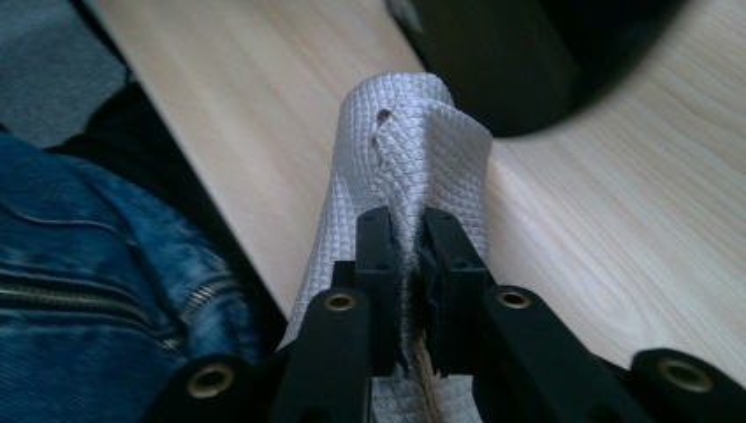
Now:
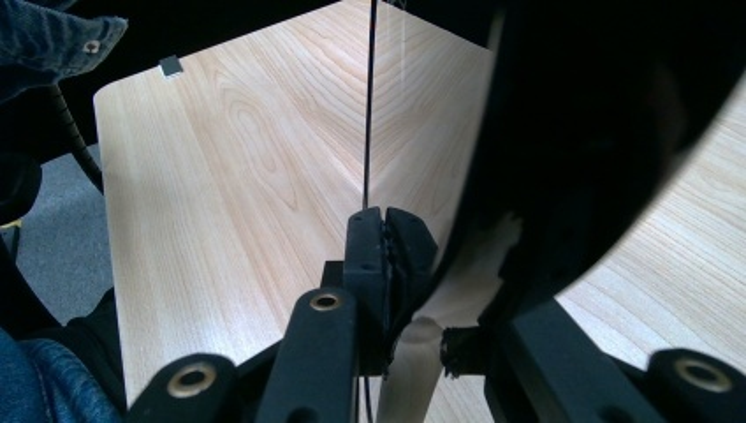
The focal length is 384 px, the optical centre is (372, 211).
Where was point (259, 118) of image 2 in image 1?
out of view
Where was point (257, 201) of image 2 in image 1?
out of view
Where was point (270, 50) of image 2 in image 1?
out of view
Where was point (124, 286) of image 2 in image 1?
[155, 76]
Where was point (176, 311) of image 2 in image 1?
[225, 95]
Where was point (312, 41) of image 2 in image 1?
out of view
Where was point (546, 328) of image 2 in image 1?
on the gripper
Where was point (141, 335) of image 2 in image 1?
[194, 119]
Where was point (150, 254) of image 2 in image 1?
[173, 44]
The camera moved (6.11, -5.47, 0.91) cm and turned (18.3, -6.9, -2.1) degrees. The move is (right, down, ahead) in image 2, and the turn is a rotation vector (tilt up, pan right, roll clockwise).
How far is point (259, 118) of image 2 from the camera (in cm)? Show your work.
Match in image 1: out of view, so can't triangulate
Depth ≈ 34.8 cm
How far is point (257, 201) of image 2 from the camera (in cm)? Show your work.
Match in image 1: out of view, so can't triangulate
Depth ≈ 27.8 cm
